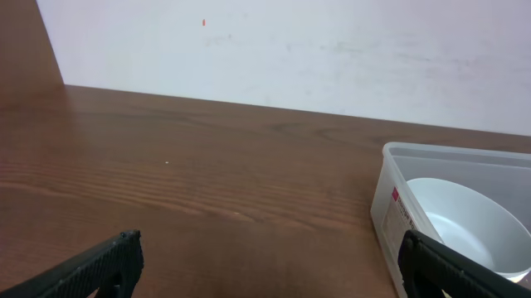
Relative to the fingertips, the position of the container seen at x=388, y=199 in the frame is higher.
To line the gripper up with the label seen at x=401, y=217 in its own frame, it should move 122 millimeters right and 90 millimeters down.
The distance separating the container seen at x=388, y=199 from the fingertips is 225 millimeters.
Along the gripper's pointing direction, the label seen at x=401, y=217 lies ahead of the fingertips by 121 millimeters.
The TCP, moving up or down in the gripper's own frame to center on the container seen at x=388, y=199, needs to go 98 millimeters down.
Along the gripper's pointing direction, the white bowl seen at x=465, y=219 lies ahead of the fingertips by 159 millimeters.
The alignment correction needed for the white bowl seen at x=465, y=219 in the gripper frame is 217 millimeters right and 127 millimeters down.
